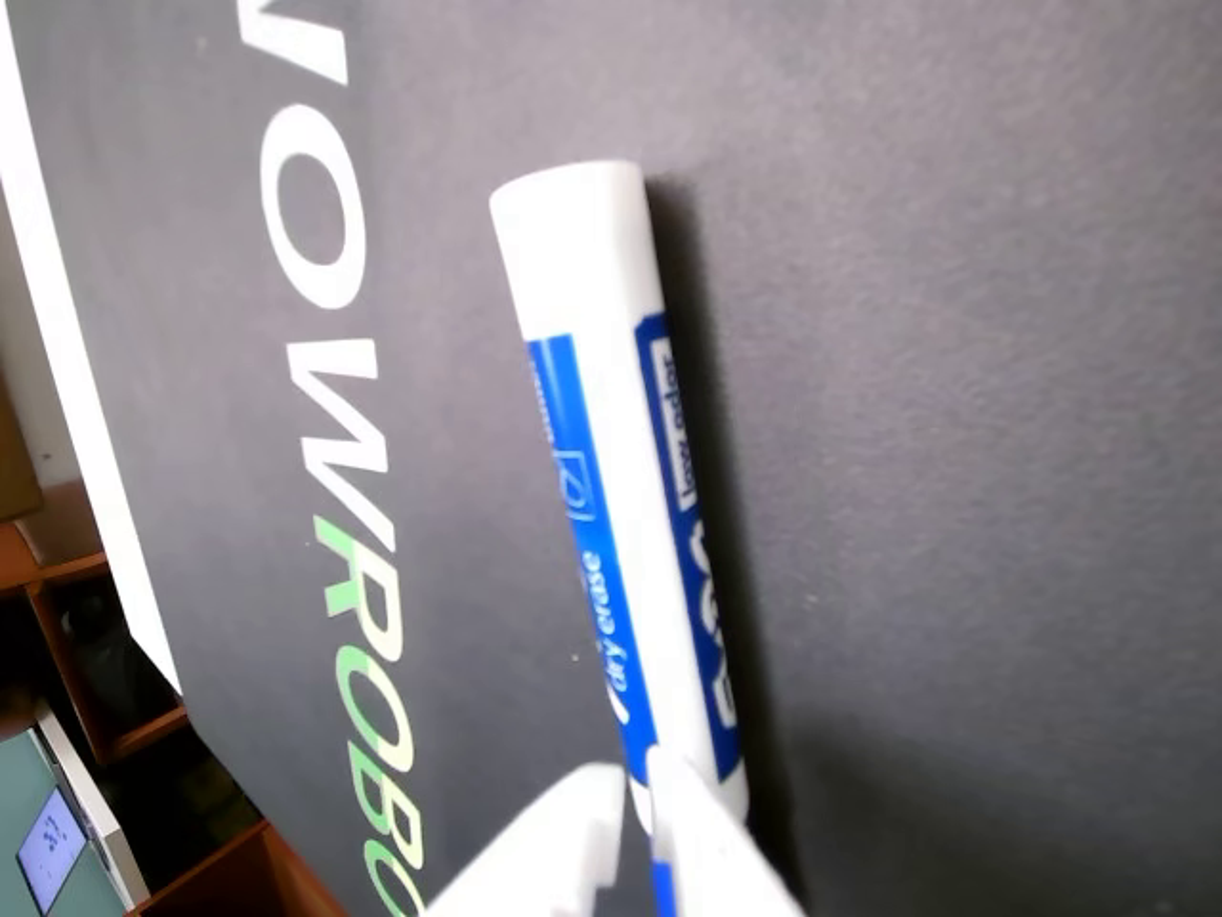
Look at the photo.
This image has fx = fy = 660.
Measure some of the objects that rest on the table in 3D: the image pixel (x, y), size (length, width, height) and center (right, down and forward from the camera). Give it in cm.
- blue and white marker: [575, 241], [8.8, 1.4, 1.7], [0.6, 0.8, 8.9] cm

